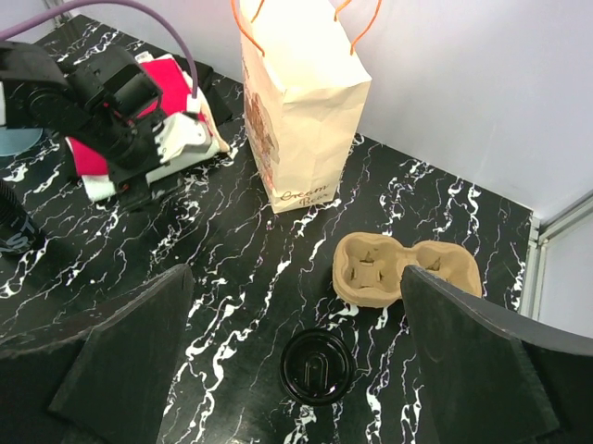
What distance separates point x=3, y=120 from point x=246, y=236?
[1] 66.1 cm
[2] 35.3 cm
[2]

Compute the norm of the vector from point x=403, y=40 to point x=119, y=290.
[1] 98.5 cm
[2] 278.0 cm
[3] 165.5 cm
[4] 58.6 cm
[4]

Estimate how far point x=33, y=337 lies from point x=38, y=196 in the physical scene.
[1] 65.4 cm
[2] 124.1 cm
[1]

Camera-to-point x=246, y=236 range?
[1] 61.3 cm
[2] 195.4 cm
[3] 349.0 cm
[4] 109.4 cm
[1]

